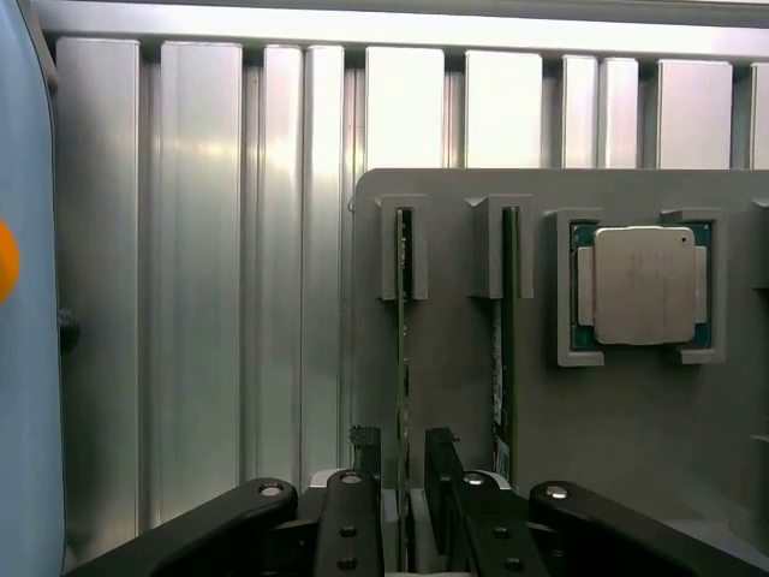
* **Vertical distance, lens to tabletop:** 19 cm
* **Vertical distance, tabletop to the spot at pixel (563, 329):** 2 cm
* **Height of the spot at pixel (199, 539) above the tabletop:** 11 cm
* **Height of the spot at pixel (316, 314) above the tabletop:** 0 cm
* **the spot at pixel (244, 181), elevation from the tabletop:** 0 cm
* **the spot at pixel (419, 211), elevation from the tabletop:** 3 cm
